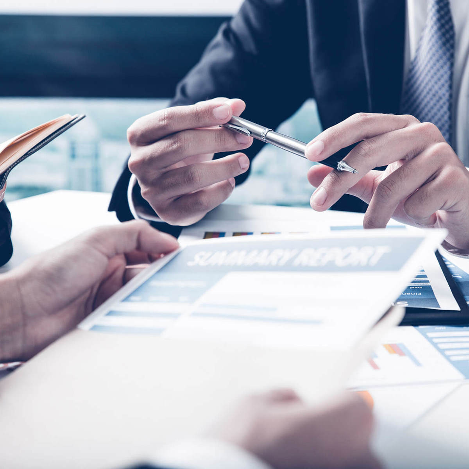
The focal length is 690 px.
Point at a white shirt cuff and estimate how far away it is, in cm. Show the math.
Pixel: (135, 208)
Edge pixels: (128, 181), (148, 221)
Size in pixels = sqrt((148 - 128)**2 + (221 - 181)**2) = 45 px
Physical size ~ 4.5 cm
Distance from the camera = focal length * physical size / size in pixels = 690 * 4.5 / 45 = 69.0 cm
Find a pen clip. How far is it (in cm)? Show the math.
Pixel: (237, 128)
Edge pixels: (224, 124), (250, 133)
Size in pixels = sqrt((250 - 224)**2 + (133 - 124)**2) = 28 px
Physical size ~ 2.4 cm
Distance from the camera = focal length * physical size / size in pixels = 690 * 2.4 / 28 = 59.1 cm
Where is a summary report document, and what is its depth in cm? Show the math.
Pixel: (271, 289)
Edge pixels: (82, 323), (431, 255)
Size in pixels = sqrt((431 - 82)**2 + (323 - 255)**2) = 356 px
Physical size ~ 21.9 cm
Distance from the camera = focal length * physical size / size in pixels = 690 * 21.9 / 356 = 42.4 cm
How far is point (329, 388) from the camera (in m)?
0.357
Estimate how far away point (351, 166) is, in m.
0.559
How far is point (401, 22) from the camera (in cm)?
82.2
